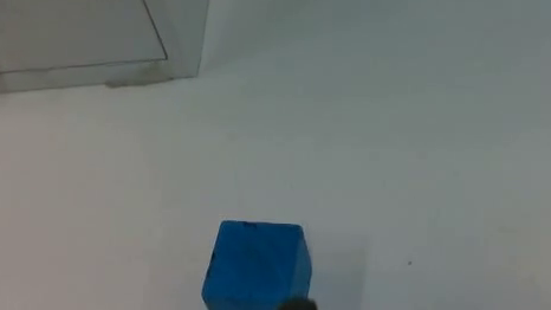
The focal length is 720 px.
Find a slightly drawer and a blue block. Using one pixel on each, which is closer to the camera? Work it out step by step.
Slightly drawer: at (76, 26), depth ≈ 52.8 cm
Blue block: at (260, 265), depth ≈ 40.6 cm
Depths: 40.6 < 52.8
Closer to the camera: blue block
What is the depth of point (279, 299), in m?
0.392
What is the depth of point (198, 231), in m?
0.483
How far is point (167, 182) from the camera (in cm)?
51.2
